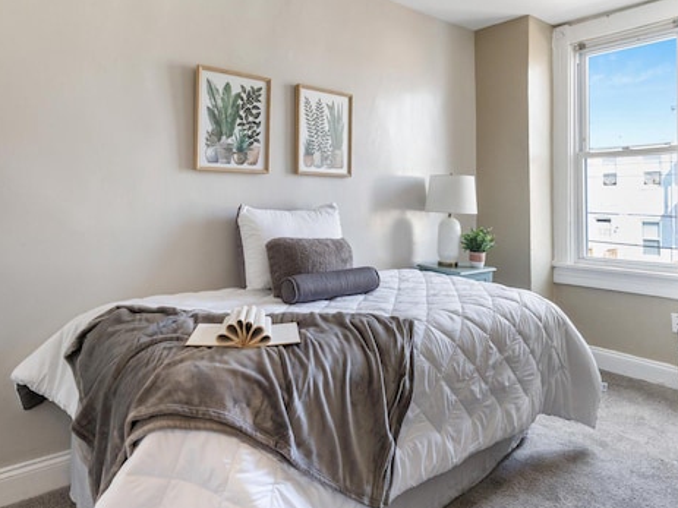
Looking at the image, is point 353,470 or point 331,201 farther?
point 331,201

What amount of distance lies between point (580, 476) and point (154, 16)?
2739 mm

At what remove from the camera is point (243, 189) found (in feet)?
8.62

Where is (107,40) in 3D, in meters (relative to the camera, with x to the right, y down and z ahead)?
(-0.99, -0.92, 2.17)

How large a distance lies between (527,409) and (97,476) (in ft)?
5.06

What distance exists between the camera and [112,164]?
2214 millimetres

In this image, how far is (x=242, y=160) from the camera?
2588 mm

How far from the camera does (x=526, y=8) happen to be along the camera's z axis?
3.29 m

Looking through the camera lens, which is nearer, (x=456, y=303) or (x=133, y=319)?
(x=133, y=319)

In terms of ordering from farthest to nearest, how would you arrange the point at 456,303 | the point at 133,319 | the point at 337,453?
the point at 456,303
the point at 133,319
the point at 337,453

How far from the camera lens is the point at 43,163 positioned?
205 centimetres

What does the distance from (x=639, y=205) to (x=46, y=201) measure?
3.44 metres

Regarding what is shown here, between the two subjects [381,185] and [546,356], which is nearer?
[546,356]

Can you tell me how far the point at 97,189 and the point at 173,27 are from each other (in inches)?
33.2

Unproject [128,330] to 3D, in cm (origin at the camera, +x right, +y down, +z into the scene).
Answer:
(-65, 23, 159)

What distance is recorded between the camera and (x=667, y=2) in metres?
3.00

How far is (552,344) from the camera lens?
2143 millimetres

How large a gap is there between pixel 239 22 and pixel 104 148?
37.7 inches

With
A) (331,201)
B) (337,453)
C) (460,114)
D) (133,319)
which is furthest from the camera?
(460,114)

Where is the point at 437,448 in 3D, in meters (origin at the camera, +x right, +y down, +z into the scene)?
(0.32, 0.63, 1.63)

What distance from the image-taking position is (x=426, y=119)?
350cm

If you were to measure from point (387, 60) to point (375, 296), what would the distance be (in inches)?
70.7

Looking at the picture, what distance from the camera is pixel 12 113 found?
1.98 meters
